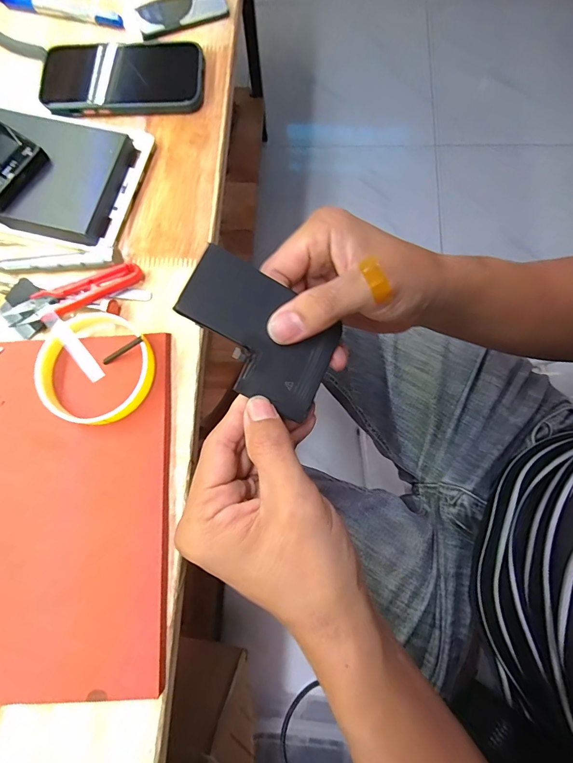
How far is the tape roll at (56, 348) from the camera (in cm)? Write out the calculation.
Opposite edges: (33, 371), (155, 371)
Actual size across the view ≈ 9.0 cm
Size in the image = 155 − 33 = 122 px
Focal length ≈ 380 px
Distance = focal length × actual size ÷ size in the image = 380 × 9.0 ÷ 122 = 28.0 cm
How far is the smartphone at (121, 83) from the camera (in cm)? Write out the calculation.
Opposite edges: (41, 81), (203, 77)
Actual size across the view ≈ 15.0 cm
Size in the image = √((203 − 41)² + (81 − 77)²) = 162 px
Distance = focal length × actual size ÷ size in the image = 380 × 15.0 ÷ 162 = 35.2 cm
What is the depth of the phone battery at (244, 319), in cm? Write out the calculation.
Opposite edges: (180, 293), (324, 374)
Actual size across the view ≈ 9.1 cm
Size in the image = √((324 − 180)² + (374 − 293)²) = 165 px
Distance = focal length × actual size ÷ size in the image = 380 × 9.1 ÷ 165 = 21.0 cm
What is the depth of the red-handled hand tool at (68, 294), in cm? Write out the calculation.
Opposite edges: (8, 318), (143, 273)
Actual size across the view ≈ 11.1 cm
Size in the image = √((143 − 8)² + (318 − 273)²) = 142 px
Distance = focal length × actual size ÷ size in the image = 380 × 11.1 ÷ 142 = 29.7 cm
